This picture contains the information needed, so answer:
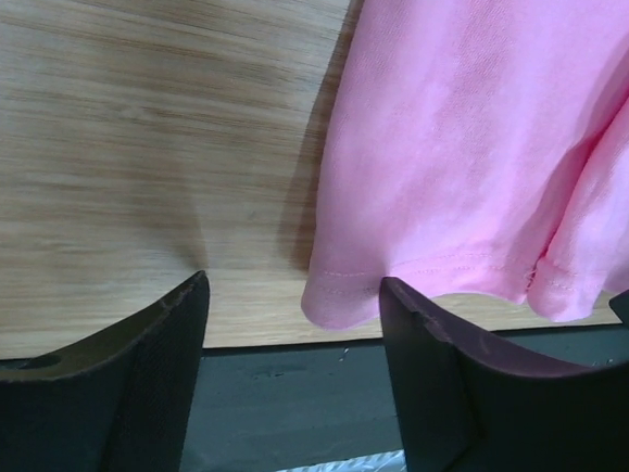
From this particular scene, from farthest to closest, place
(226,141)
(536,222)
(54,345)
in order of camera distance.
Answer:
(536,222), (54,345), (226,141)

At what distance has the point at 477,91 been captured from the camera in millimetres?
135

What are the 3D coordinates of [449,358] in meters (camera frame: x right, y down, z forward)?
(0.027, 0.024, 0.085)

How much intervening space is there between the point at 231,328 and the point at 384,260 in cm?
6.7

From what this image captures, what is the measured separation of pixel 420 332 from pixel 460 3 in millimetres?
91

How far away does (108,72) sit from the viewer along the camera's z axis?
0.104m

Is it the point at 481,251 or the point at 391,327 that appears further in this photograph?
the point at 481,251

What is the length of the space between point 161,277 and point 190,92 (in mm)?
65

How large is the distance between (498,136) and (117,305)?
144 millimetres

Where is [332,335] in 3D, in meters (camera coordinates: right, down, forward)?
(0.008, 0.046, 0.196)

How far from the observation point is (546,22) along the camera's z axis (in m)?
0.131

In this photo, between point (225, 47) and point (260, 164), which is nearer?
point (225, 47)

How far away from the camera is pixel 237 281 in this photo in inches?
6.23

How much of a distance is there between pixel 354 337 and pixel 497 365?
0.431ft

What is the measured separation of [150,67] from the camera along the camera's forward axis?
106mm

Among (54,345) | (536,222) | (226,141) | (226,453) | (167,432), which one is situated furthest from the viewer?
(226,453)

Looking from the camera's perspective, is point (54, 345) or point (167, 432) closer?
point (167, 432)

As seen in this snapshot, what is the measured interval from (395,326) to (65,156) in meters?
0.104

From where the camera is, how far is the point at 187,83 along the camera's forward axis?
0.111 meters

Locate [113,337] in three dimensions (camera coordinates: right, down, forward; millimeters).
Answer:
(-43, 22, 90)

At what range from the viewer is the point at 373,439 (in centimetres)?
26.5

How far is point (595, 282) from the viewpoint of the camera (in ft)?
0.559

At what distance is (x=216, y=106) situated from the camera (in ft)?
0.385
